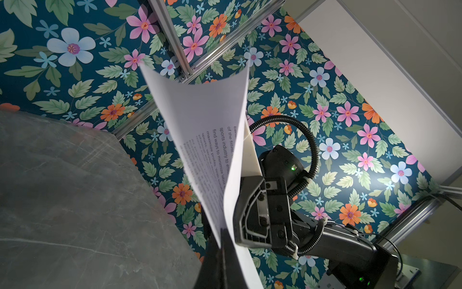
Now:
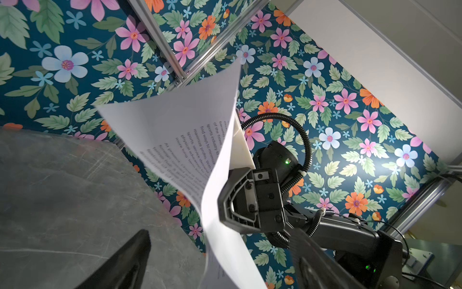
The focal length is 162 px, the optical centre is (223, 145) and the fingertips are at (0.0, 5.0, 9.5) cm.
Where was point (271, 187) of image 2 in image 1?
[279, 199]
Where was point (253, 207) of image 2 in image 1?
[264, 220]
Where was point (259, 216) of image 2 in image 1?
[270, 230]
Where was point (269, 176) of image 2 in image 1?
[277, 187]
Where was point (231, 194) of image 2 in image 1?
[246, 210]
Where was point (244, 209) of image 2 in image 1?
[255, 222]
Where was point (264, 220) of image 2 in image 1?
[273, 235]
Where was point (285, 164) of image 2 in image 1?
[291, 170]
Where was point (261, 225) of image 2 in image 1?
[272, 240]
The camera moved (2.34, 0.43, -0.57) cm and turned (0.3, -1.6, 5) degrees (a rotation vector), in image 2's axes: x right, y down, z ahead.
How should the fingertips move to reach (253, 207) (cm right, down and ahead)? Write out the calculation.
Same point in image 1: (264, 220)
Lens distortion: small
Without the rotation = (264, 220) rotated by (-0.3, 1.6, -5) degrees = (275, 218)
Shift in x = 275 - 253 = 22 px
Pixels from centre = 275 - 223 = 52 px
Depth = (focal length · move right - pixels from centre · move ahead) / shift = (162 · 2.34 - 52 · (-0.57)) / 22 = (379.08 - (-29.64)) / 22 = 408.72 / 22 = 18.6 cm
Right of the camera ≈ 3.4 cm
Down from the camera ≈ 6.7 cm
Offset = (right, down, depth) - fingertips = (3.4, 6.7, 18.6) - (0.0, 5.0, 9.5) = (3.4, 1.7, 9.1) cm
Between the fingers? no
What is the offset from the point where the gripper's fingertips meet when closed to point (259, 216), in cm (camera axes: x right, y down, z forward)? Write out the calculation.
Same point in image 1: (270, 230)
Lens distortion: small
Without the rotation = (270, 230) rotated by (-0.3, 1.6, -5) degrees = (282, 227)
Shift in x = 282 - 259 = 23 px
Pixels from centre = 282 - 223 = 59 px
Depth = (focal length · move right - pixels from centre · move ahead) / shift = (162 · 2.34 - 59 · (-0.57)) / 23 = (379.08 - (-33.63)) / 23 = 412.71 / 23 = 17.9 cm
Right of the camera ≈ 4.0 cm
Down from the camera ≈ 7.4 cm
Offset = (right, down, depth) - fingertips = (4.0, 7.4, 17.9) - (0.0, 5.0, 9.5) = (4.0, 2.4, 8.4) cm
Between the fingers? no
